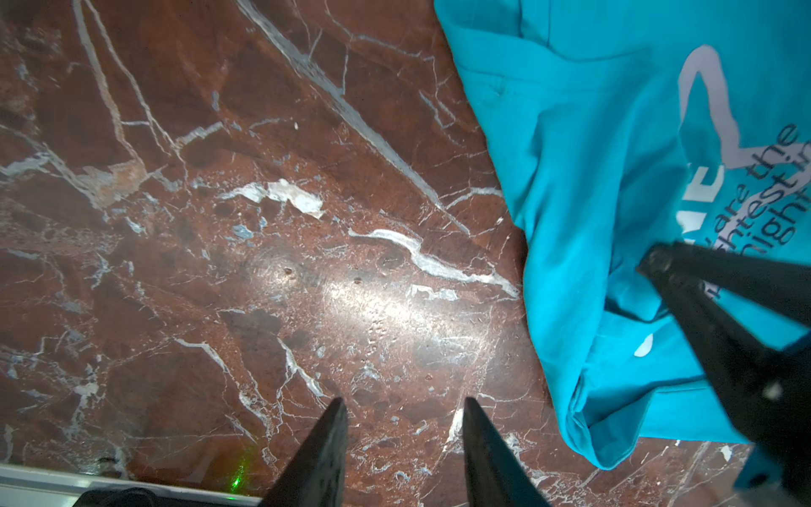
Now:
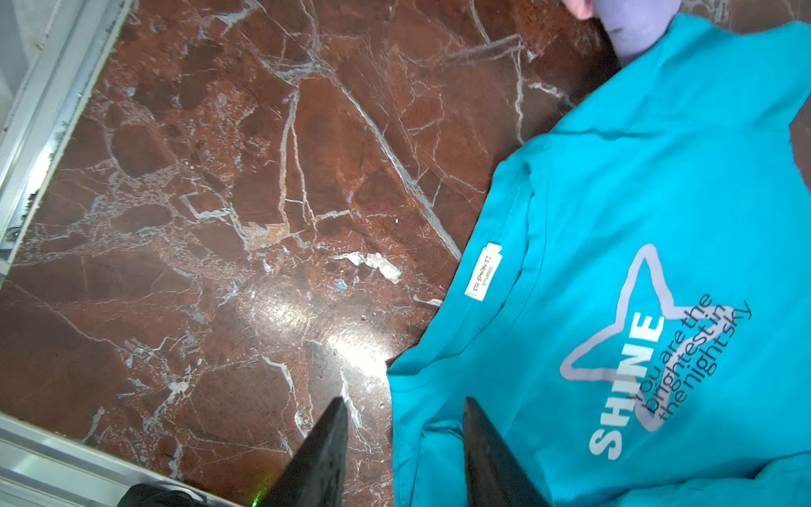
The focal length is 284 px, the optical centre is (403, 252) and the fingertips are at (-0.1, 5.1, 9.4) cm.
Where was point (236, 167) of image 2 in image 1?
[27, 84]
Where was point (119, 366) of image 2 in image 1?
[3, 379]
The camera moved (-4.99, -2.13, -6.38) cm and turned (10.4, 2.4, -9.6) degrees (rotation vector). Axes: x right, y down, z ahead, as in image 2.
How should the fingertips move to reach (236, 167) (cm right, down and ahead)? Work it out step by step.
Same point in image 1: (27, 84)
Lens distortion: small
Without the rotation = (27, 84) rotated by (-10.4, -2.4, 9.6) degrees = (63, 85)
Shift in x = 63 - 236 = -173 px
Pixels from centre = 63 - 403 = -340 px
Depth = (focal length · move right - pixels from centre · move ahead) / shift = (284 · (-4.99) - (-340) · (-6.38)) / (-173) = (-1417.16 - 2169.2) / (-173) = -3586.36 / (-173) = 20.7 cm
Right of the camera ≈ -12.2 cm
Down from the camera ≈ -5.8 cm
From the fingertips = (right, down, depth) - fingertips = (-12.2, -5.8, 20.7) - (-0.1, 5.1, 9.4) = (-12.1, -10.9, 11.3) cm
If I closed now, would that point be between the fingertips? no
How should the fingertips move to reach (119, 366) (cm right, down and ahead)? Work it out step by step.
Same point in image 1: (3, 379)
Lens distortion: small
Without the rotation = (3, 379) rotated by (-10.4, -2.4, 9.6) degrees = (-96, 374)
Shift in x = -96 - 119 = -215 px
Pixels from centre = -96 - 403 = -499 px
Depth = (focal length · move right - pixels from centre · move ahead) / shift = (284 · (-4.99) - (-499) · (-6.38)) / (-215) = (-1417.16 - 3183.62) / (-215) = -4600.78 / (-215) = 21.4 cm
Right of the camera ≈ -21.5 cm
Down from the camera ≈ 8.0 cm
From the fingertips = (right, down, depth) - fingertips = (-21.5, 8.0, 21.4) - (-0.1, 5.1, 9.4) = (-21.4, 2.9, 12.0) cm
If I closed now, would that point be between the fingertips? no
